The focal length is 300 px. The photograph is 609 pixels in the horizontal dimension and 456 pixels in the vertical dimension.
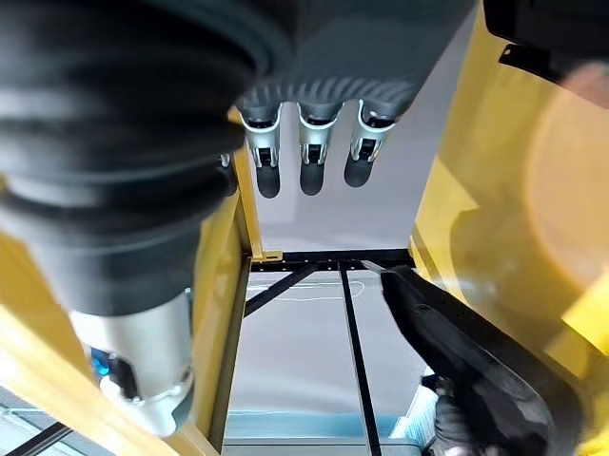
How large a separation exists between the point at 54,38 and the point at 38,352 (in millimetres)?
134

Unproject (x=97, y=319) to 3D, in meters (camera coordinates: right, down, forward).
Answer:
(-0.045, 0.018, 0.071)

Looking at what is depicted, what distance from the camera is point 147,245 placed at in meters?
0.061

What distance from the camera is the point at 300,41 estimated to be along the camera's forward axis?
0.221 feet

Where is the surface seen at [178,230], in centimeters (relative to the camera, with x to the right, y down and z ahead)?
(-2.3, -0.3, 6.3)

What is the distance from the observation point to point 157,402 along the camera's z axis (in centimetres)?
9.0

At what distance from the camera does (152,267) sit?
2.59 inches

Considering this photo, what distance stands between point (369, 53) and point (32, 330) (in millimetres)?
147

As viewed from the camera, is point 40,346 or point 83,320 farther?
point 40,346

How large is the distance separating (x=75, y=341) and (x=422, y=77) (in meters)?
0.166

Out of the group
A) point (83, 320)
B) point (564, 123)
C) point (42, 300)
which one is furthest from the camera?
point (564, 123)

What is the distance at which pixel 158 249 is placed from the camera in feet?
0.208

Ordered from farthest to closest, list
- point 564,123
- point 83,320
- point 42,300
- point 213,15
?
1. point 564,123
2. point 42,300
3. point 83,320
4. point 213,15

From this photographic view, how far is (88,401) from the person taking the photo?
158 millimetres

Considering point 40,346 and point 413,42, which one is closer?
point 413,42

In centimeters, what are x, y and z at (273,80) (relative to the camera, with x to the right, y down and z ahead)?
(-0.4, -4.4, 8.1)

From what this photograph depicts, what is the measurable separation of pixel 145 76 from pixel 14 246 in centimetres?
10.6

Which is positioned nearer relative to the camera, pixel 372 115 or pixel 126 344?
pixel 126 344

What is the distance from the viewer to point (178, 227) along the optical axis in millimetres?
62

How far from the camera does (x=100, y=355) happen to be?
78 millimetres

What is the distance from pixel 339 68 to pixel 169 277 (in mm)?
69

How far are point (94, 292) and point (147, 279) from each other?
0.42 inches

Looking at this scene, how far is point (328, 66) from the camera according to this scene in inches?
3.11
